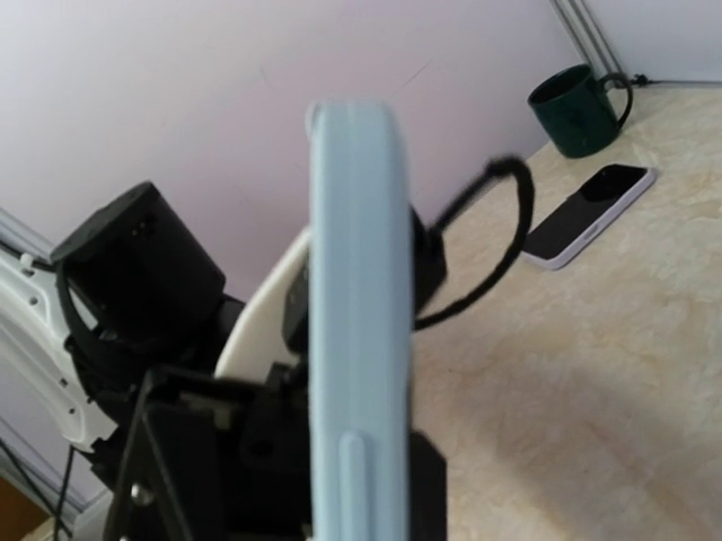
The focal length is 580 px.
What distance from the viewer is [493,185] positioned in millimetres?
759

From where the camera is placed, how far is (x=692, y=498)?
27.5cm

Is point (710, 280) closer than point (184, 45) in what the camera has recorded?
Yes

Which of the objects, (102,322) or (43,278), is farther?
(43,278)

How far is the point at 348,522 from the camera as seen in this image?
0.065m

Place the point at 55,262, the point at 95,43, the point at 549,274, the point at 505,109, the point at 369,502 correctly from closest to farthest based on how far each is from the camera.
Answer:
the point at 369,502 < the point at 55,262 < the point at 549,274 < the point at 95,43 < the point at 505,109

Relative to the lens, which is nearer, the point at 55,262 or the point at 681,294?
the point at 55,262

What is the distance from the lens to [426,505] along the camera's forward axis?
174 mm

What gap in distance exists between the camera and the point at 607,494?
314 millimetres

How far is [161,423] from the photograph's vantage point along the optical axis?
152 mm

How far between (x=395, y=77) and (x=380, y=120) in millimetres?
697

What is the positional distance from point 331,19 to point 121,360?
0.565 meters

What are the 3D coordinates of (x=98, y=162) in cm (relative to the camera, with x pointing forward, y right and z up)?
(66.9, -31.7, 13.3)

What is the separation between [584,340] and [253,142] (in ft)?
1.542

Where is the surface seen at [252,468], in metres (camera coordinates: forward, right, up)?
(0.180, -0.034, -0.064)

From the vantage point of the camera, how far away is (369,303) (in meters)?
0.073

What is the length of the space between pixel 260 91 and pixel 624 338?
0.512m

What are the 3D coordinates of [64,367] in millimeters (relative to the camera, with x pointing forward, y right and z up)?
(318, -173, -58)

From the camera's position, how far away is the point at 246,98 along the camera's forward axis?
694mm

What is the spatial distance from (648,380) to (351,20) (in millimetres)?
558

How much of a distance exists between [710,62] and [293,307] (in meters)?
0.665

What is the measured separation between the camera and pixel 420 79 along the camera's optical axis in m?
0.743

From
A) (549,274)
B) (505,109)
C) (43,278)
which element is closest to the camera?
(43,278)
